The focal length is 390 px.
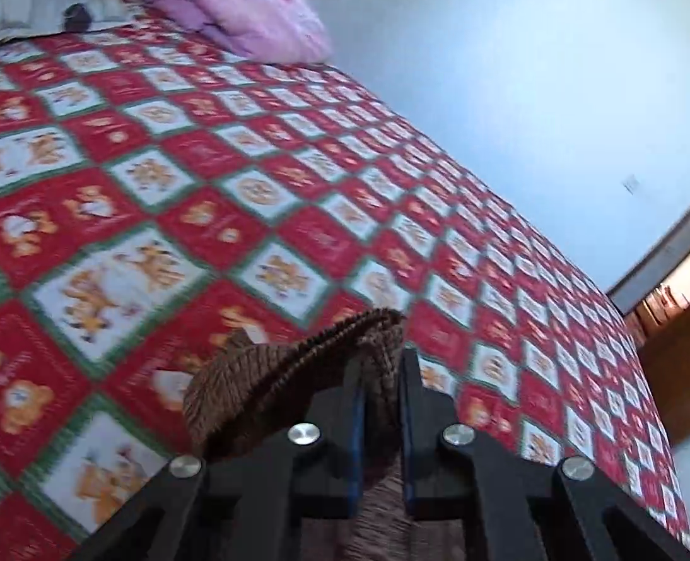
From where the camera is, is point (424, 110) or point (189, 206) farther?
point (424, 110)

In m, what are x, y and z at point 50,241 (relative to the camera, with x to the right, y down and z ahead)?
(-0.243, -0.027, 0.247)

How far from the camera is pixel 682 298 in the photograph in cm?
311.0

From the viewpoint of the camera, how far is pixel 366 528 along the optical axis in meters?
0.231

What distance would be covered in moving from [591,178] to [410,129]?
1.349 meters

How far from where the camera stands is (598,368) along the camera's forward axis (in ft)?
2.281

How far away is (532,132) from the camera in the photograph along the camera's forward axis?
5.901 ft

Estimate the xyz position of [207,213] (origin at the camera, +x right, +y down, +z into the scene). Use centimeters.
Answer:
(-14.6, -6.8, 38.4)

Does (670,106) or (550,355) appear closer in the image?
(550,355)

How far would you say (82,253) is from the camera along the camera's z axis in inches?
10.28

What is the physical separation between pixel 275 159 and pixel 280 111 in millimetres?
200

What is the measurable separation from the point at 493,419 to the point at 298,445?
40.0 cm

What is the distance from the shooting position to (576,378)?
0.600 m

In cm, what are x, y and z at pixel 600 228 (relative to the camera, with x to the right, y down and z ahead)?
(151.4, -29.5, 191.0)

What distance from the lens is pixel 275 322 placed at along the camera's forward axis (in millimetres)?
341

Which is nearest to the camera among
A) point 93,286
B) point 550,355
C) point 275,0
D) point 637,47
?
point 93,286

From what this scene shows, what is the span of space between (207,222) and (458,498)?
1.205 ft

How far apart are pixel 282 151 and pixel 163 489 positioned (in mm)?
562

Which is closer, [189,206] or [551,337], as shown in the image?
[189,206]

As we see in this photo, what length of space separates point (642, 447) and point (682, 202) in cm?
197.7

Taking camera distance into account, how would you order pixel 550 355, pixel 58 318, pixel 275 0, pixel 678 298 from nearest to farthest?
pixel 58 318, pixel 550 355, pixel 275 0, pixel 678 298

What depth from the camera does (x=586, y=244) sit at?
198.1 cm

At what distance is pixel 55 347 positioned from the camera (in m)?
0.202
